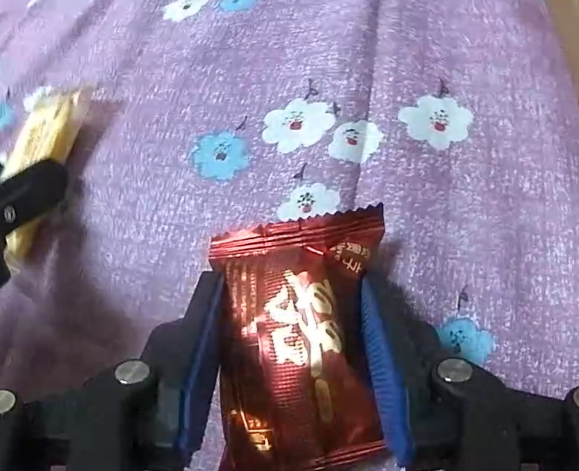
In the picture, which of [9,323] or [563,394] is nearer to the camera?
[563,394]

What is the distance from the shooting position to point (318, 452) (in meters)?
0.10

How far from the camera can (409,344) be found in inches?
3.52

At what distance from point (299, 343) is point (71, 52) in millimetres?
214

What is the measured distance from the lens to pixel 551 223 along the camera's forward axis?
123mm

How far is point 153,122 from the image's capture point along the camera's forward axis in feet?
0.60

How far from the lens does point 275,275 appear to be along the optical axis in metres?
0.12

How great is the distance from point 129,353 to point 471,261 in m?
0.11

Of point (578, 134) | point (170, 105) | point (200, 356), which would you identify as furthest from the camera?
point (170, 105)

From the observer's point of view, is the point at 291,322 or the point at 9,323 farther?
the point at 9,323

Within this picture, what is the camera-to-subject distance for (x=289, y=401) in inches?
3.88

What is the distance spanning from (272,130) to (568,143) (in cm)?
10.7

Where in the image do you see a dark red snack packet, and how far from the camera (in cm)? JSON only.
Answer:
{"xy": [298, 333], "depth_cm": 10.4}

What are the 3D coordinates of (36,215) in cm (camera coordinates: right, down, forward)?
(-9.5, -0.5, 15.3)

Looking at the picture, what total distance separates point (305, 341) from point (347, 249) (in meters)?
0.03

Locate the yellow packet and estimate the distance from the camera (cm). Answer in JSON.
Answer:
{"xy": [45, 133], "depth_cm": 17.5}

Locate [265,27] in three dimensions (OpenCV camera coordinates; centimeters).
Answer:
(-1.1, -9.3, 18.9)

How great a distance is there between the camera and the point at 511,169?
13.4cm

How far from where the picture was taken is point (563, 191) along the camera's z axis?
0.13 metres
